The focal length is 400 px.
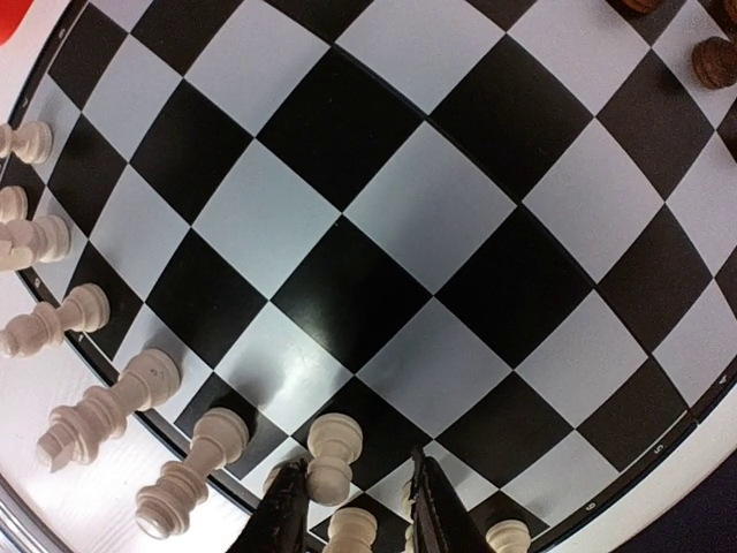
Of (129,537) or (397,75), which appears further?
(129,537)

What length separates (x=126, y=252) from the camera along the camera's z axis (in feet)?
0.367

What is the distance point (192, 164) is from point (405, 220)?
0.062m

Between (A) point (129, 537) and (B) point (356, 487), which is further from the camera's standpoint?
(A) point (129, 537)

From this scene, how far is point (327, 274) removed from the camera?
0.104m

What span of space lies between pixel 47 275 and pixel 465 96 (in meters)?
0.157

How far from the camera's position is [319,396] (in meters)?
0.112

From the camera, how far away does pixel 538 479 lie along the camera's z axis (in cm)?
10.9

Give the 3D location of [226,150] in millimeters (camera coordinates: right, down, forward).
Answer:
(-37, -35, 101)

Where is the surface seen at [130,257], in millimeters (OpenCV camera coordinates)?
(-73, -6, 112)

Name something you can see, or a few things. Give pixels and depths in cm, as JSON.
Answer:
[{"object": "white pawn", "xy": [332, 452], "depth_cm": 10.1}]

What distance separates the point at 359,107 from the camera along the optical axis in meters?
0.094

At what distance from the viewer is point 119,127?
0.104m

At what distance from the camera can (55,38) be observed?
10.1 cm

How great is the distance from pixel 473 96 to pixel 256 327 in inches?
3.38

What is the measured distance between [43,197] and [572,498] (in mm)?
221

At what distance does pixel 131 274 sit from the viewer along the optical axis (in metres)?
0.113

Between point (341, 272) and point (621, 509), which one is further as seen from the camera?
point (621, 509)
